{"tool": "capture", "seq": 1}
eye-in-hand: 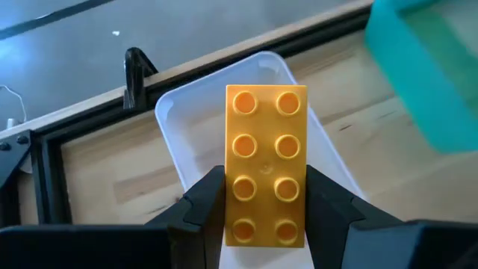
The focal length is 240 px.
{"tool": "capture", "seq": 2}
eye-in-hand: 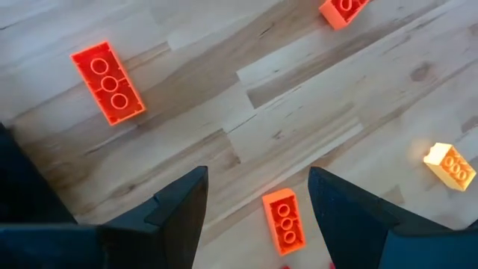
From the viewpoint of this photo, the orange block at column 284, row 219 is 26 cm away.
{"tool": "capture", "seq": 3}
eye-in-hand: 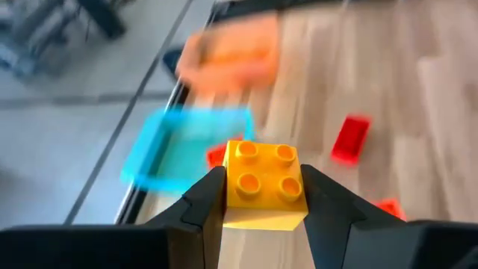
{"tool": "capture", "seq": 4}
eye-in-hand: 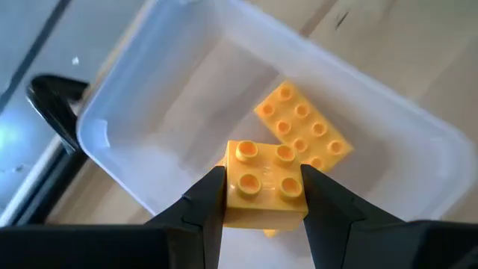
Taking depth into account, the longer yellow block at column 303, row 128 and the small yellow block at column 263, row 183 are 8 cm apart.
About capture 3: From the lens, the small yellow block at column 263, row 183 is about 9 cm away.
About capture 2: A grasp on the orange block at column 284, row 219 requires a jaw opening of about 4 cm.
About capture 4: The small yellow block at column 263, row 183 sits 9 cm from the camera.
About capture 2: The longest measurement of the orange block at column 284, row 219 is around 7 cm.
